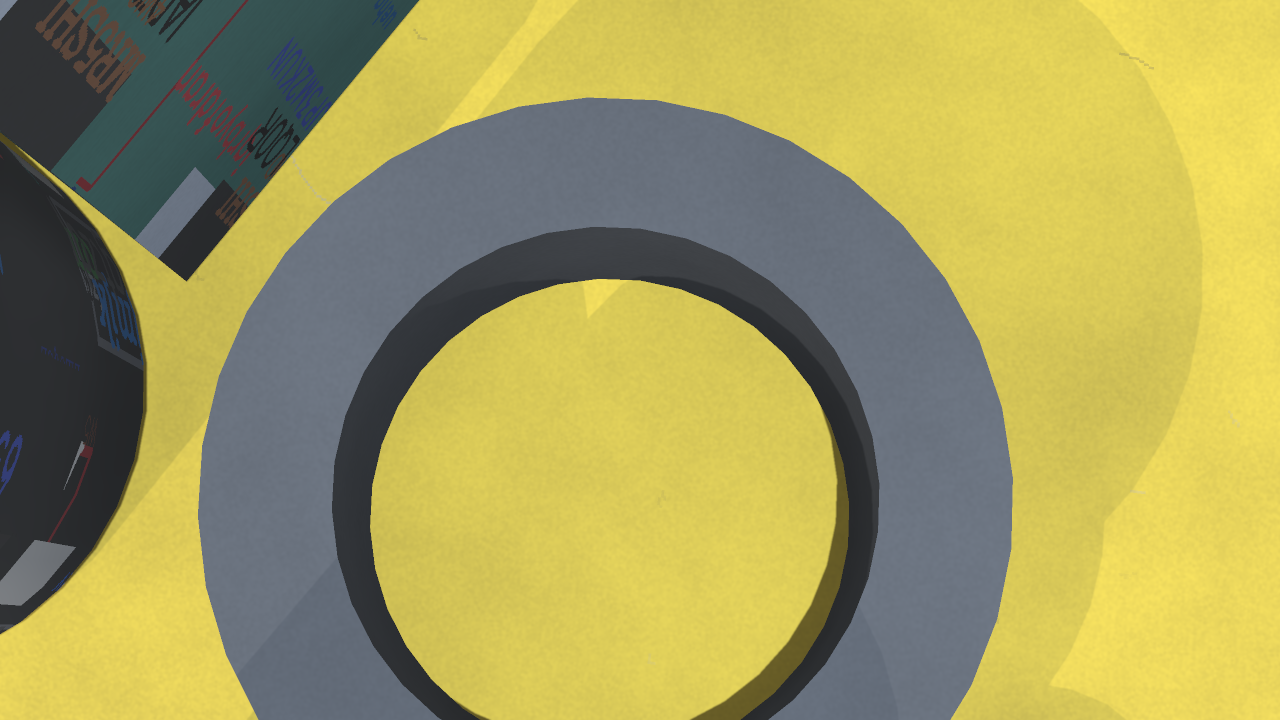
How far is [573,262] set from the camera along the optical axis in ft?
1.20

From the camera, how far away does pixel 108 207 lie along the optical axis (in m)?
0.33

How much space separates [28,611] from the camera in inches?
14.58

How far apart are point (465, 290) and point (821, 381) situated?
2.22 inches

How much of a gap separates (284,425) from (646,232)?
57 millimetres

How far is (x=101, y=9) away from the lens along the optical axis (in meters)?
0.27

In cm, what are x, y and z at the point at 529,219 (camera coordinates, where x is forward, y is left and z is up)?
(33.8, 1.6, 2.0)

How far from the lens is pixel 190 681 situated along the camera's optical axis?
0.38 meters

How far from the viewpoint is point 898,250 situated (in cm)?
33.7

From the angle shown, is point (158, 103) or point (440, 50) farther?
point (440, 50)

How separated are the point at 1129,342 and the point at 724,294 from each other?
0.219ft

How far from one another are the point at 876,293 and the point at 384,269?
0.226 feet

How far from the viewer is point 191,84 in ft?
1.05

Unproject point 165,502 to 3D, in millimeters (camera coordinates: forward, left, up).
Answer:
(381, 75, -23)

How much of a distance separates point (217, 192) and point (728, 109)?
83 mm

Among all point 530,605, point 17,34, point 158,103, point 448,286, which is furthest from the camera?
point 530,605

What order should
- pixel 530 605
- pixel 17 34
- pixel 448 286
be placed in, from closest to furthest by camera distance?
1. pixel 17 34
2. pixel 448 286
3. pixel 530 605

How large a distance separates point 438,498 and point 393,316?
53 millimetres

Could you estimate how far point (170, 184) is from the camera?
1.121 feet

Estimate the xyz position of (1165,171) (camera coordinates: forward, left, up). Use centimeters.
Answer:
(38.8, -8.5, 3.0)

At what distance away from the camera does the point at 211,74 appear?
32.4cm

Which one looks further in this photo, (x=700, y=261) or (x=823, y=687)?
(x=700, y=261)
